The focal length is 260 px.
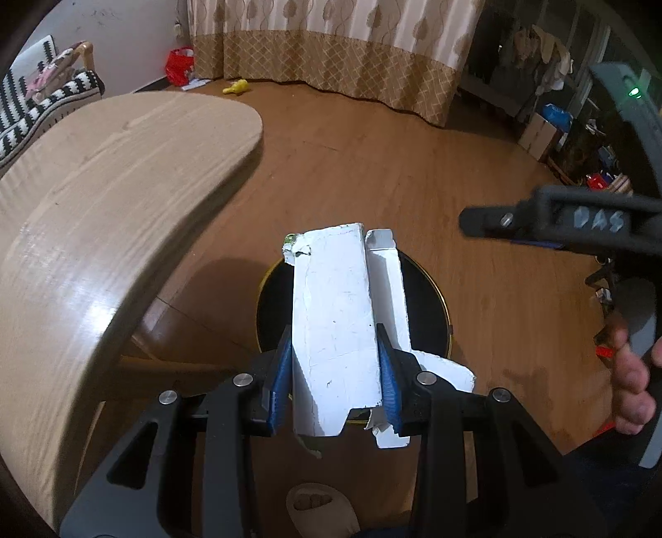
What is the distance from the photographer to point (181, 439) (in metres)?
0.05

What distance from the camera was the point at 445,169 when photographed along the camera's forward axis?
38.99 inches

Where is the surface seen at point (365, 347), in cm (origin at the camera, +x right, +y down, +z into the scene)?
(1.3, 3.1, 9.6)

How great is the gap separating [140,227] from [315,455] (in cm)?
48.7

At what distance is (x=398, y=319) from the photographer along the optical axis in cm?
11.2

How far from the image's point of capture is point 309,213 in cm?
71.9

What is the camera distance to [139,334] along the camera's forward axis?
1.486 feet

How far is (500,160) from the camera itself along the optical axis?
4.021ft

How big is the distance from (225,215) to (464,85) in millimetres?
2549

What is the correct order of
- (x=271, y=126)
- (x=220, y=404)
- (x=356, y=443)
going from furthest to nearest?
(x=271, y=126), (x=356, y=443), (x=220, y=404)

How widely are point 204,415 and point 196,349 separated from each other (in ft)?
1.63

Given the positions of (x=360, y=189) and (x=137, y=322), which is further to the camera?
(x=360, y=189)

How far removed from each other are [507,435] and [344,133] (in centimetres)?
118.3

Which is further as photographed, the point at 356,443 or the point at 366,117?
the point at 366,117

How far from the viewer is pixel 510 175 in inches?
44.98

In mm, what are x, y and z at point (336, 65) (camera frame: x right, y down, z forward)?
(25, -1232, 1187)

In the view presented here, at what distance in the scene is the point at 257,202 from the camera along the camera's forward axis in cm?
71.7

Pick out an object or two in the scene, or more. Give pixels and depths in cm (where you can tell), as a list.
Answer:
- torn white carton (335, 327): 10.3 cm
- wooden floor (372, 166): 90.3 cm
- pale slipper (319, 509)
